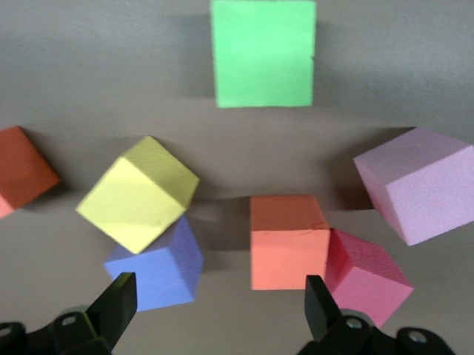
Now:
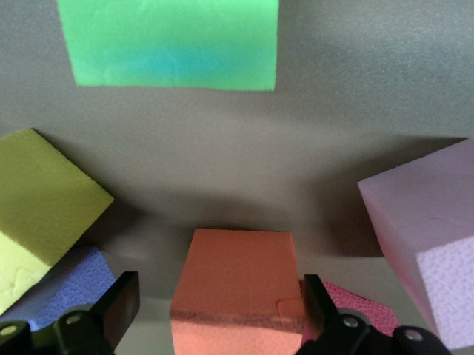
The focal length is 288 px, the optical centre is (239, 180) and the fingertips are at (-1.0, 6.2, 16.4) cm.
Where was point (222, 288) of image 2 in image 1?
[278, 221]
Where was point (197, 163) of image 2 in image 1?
[253, 152]
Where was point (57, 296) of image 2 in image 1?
[173, 237]
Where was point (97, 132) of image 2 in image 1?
[192, 136]
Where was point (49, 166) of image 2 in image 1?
[165, 158]
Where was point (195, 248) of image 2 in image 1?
[255, 205]
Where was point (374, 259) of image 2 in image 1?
[368, 211]
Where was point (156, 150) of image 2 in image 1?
[228, 146]
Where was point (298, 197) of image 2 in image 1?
[316, 170]
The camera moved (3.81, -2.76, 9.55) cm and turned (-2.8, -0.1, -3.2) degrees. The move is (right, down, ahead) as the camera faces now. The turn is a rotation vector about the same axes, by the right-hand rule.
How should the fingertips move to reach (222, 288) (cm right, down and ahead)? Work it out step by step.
Match in image 1: (278, 221)
Lens distortion: small
With the camera's turn undone = (278, 221) rotated by (2.8, 0.1, 3.2) degrees = (276, 209)
Disparity in y = 209 - 288 = -79 px
Pixels from centre = 209 - 180 = 29 px
Depth = (focal length * move down - pixels from centre * move ahead) / disparity = (288 * (-2.76) - 29 * 9.55) / (-79) = (-794.88 - 276.95) / (-79) = -1071.83 / (-79) = 13.6 cm
Right of the camera = (x - centre x) * depth / focal length = (222 - 239) * 13.6 / 288 = -0.8 cm
Down from the camera = (y - centre y) * depth / focal length = (288 - 180) * 13.6 / 288 = 5.1 cm
Offset = (right, down, depth) - fingertips = (-0.8, 5.1, 13.6) - (-1.0, 6.2, 16.4) = (0.2, -1.1, -2.8) cm
Would closing now pinch that exact spot? maybe
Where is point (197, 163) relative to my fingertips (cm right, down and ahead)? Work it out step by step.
Match in image 1: (253, 152)
Lens distortion: small
With the camera's turn undone = (253, 152) rotated by (2.8, 0.1, 3.2) degrees = (256, 139)
Disparity in x = 256 - 197 = 59 px
Pixels from centre = 256 - 239 = 17 px
Depth = (focal length * move right - pixels from centre * move ahead) / disparity = (288 * 3.81 - 17 * 9.55) / 59 = (1097.28 - 162.35) / 59 = 934.93 / 59 = 15.8 cm
Right of the camera = (x - centre x) * depth / focal length = (197 - 239) * 15.8 / 288 = -2.3 cm
Down from the camera = (y - centre y) * depth / focal length = (163 - 180) * 15.8 / 288 = -0.9 cm
Offset = (right, down, depth) - fingertips = (-2.3, -0.9, 15.8) - (-1.0, 6.2, 16.4) = (-1.3, -7.1, -0.6) cm
Would closing now pinch that exact spot? no
